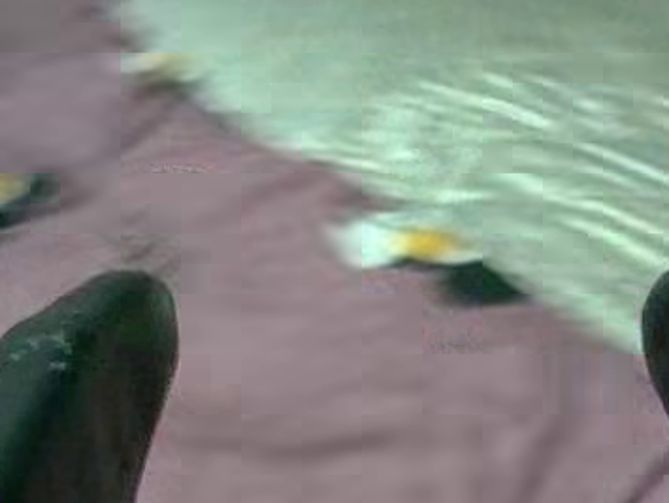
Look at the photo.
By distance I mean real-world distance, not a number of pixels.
What's the length of the vector from pixel (244, 243) to pixel (547, 426)? 221 mm
What's the camera depth reading for pixel (163, 315)? 102 mm
What's the camera depth reading for pixel (202, 159)? 543 mm
Does pixel (547, 426) sit beyond the 500 mm mark from the camera? Nope
Camera-to-pixel (298, 454) range? 297 mm
What's the camera's distance to pixel (270, 183)? 493 mm
i need the depth for pixel (244, 243) 443 mm
